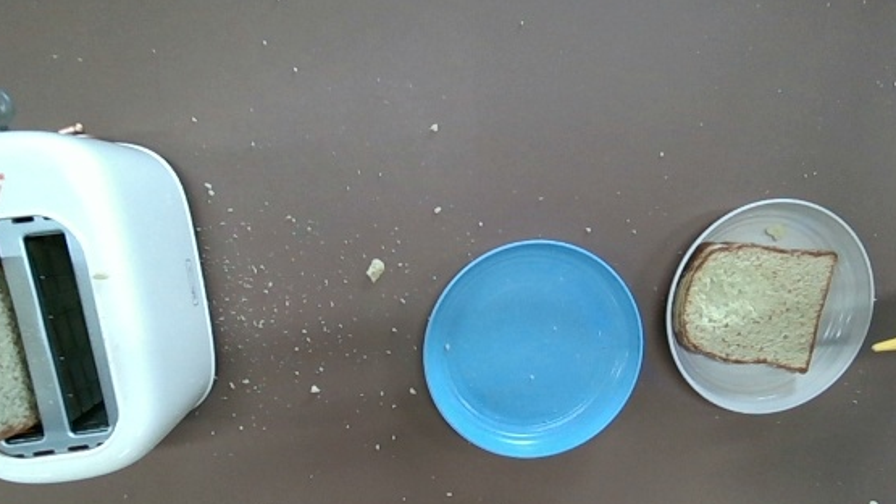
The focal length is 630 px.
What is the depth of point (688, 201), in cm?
56.4
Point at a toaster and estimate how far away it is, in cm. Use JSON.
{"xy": [83, 218], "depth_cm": 37.3}
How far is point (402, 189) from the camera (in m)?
0.542
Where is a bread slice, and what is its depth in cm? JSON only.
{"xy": [749, 299], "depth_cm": 56.3}
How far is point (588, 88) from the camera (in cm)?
53.8
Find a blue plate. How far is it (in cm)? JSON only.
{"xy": [535, 335], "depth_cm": 57.0}
